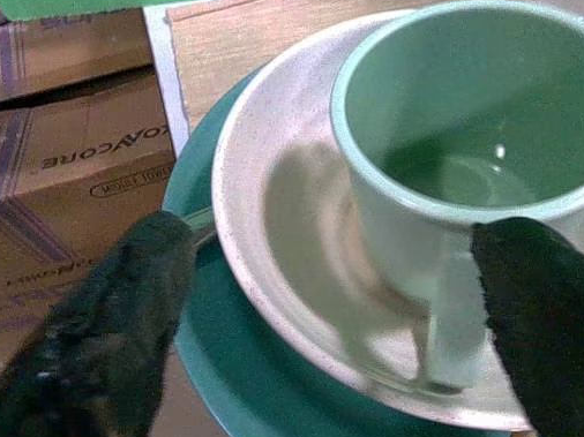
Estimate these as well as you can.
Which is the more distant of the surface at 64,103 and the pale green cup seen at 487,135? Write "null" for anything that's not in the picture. surface at 64,103
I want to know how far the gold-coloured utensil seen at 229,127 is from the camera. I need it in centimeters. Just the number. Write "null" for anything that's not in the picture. null
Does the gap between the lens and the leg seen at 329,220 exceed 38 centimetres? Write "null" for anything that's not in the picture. null
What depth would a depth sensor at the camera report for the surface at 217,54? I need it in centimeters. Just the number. 27.7
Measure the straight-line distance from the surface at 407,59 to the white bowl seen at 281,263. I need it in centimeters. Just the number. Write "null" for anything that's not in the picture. 8.5
